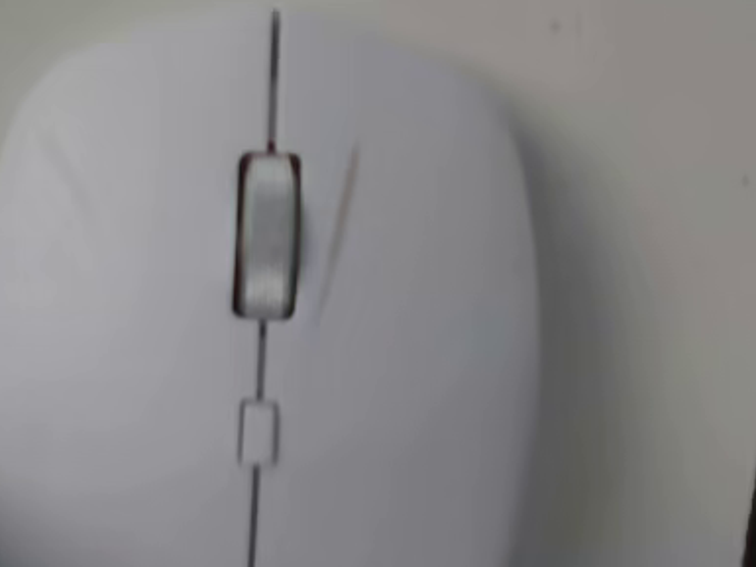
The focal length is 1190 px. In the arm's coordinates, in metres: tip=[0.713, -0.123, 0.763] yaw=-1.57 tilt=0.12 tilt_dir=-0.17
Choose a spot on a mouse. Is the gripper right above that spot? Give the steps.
Mouse: at (254, 316)
Going straight down, the gripper lands at: (286, 436)
Offset right in the image ~ -0.004 m
Offset up in the image ~ 0.014 m
Image right, in the arm's axes = (cos(yaw), sin(yaw)) = (cos(-1.57), sin(-1.57)) = (0.001, -1.000)
Image up, in the arm's axes = (-sin(yaw), cos(yaw)) = (1.000, 0.001)
Move = offset right * image right + offset up * image up = -0.004 * (0.001, -1.000) + 0.014 * (1.000, 0.001) = (0.014, 0.004) m
Target = tip + move = (0.713, -0.123) + (0.014, 0.004) = (0.727, -0.119) m
Length of the move = sqrt(0.014**2 + 0.004**2) = 0.015 m
Lined up (within 0.02 m)? 0.015 < 0.02, so yes
